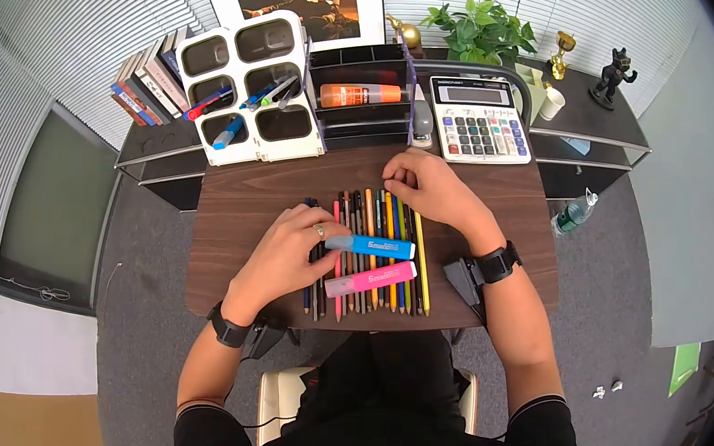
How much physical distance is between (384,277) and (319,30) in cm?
77.3

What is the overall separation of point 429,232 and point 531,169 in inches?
8.57

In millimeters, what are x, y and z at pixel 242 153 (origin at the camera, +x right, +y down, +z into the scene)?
(-186, -115, 418)

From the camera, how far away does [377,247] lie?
1.190 feet

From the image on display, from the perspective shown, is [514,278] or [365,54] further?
[365,54]

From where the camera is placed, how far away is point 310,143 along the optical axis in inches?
15.91

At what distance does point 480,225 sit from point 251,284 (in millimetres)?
269

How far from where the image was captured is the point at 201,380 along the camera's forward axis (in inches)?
10.70

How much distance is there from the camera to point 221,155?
1.397ft

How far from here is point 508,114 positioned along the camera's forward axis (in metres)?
0.404

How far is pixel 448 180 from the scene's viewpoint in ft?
1.023

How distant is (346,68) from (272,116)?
17.3 centimetres

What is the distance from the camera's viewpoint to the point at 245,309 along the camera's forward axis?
289mm

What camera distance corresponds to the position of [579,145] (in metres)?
0.769

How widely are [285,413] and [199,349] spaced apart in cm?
43.6

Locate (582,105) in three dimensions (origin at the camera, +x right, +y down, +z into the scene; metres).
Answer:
(0.846, -0.423, 0.701)

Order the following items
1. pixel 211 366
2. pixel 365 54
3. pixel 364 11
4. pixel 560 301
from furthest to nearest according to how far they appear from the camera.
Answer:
pixel 560 301
pixel 364 11
pixel 365 54
pixel 211 366

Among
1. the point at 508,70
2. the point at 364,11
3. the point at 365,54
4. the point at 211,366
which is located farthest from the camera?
the point at 364,11

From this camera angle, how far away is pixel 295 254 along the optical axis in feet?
0.987

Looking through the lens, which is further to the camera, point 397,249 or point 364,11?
point 364,11

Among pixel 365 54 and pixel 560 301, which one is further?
pixel 560 301

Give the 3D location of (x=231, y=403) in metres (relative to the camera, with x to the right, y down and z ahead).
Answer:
(-0.510, 0.768, 0.904)

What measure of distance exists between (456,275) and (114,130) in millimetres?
1963
